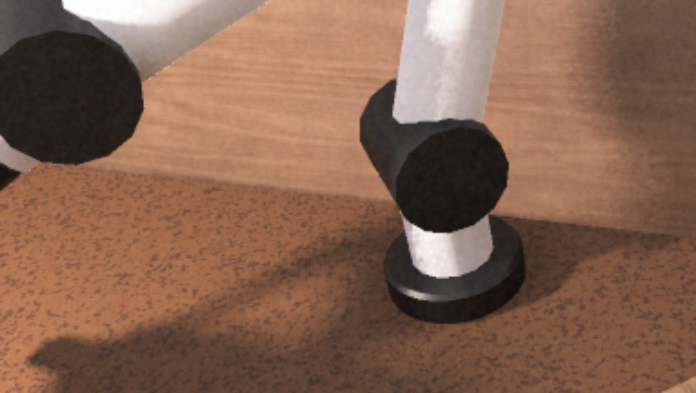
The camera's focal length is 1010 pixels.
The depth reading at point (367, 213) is 107.8 centimeters.
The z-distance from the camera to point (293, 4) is 121.5 centimeters.
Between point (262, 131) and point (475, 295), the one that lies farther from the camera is point (262, 131).
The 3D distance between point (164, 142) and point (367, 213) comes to 48.0 centimeters.
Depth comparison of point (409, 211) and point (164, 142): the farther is point (164, 142).
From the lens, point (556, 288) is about 91.2 centimeters away.
